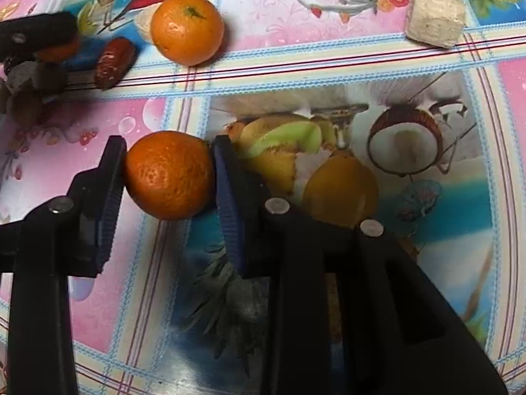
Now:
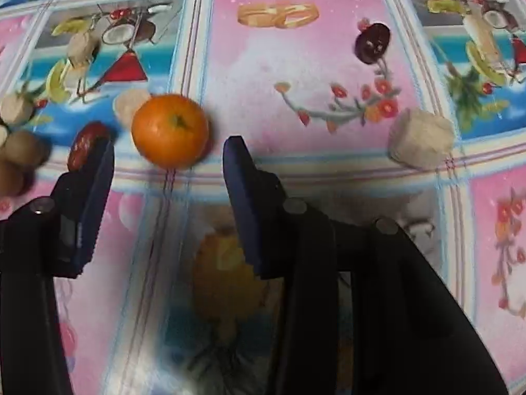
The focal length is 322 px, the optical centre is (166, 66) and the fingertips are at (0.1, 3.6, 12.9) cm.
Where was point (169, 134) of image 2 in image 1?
[185, 27]
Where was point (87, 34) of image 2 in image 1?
out of view
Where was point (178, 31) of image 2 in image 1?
out of view
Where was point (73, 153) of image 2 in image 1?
[99, 67]
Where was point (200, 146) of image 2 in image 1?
[217, 39]
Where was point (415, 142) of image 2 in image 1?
[425, 12]
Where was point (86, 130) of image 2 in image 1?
[111, 45]
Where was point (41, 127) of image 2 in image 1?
[71, 58]
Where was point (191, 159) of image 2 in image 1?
[210, 53]
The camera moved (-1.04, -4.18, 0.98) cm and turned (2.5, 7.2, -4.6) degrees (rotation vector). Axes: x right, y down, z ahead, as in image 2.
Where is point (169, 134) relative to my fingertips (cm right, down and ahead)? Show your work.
In image 1: (185, 27)
Lens distortion: small
Without the rotation = (185, 27) rotated by (-2.5, -7.2, 4.6) degrees = (147, 41)
Disparity in y = 41 - 134 = -93 px
Pixels from centre = 41 - 66 = -25 px
Depth = (focal length * move down - pixels from centre * move ahead) / disparity = (322 * (-4.18) - (-25) * 0.98) / (-93) = (-1345.96 - (-24.5)) / (-93) = -1321.46 / (-93) = 14.2 cm
Right of the camera = (x - centre x) * depth / focal length = (169 - 166) * 14.2 / 322 = 0.1 cm
Down from the camera = (y - centre y) * depth / focal length = (134 - 66) * 14.2 / 322 = 3.0 cm
Offset = (right, down, depth) - fingertips = (0.1, 3.0, 14.2) - (0.1, 3.6, 12.9) = (0.0, -0.6, 1.3) cm
Between the fingers? maybe
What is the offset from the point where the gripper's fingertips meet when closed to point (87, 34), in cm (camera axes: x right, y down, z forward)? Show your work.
In image 1: out of view, so can't triangulate
Depth: about 21.6 cm
Right of the camera: about -5.5 cm
Down from the camera: about -2.2 cm
Offset = (right, down, depth) - fingertips = (-5.5, -2.2, 21.6) - (0.1, 3.6, 12.9) = (-5.6, -5.8, 8.7) cm
Between the fingers? no
